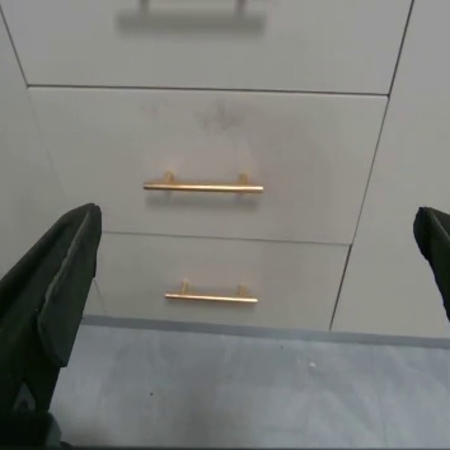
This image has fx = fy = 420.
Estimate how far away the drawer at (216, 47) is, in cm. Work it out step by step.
Actual size: about 38.8 cm
Opposite edges: (15, 47), (399, 47)
Apparent size = 399 - 15 = 384 px
Distance = focal length * actual size / apparent size = 420 * 38.8 / 384 = 42.4 cm
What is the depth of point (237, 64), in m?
0.42
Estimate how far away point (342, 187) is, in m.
0.53
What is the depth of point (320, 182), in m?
0.52
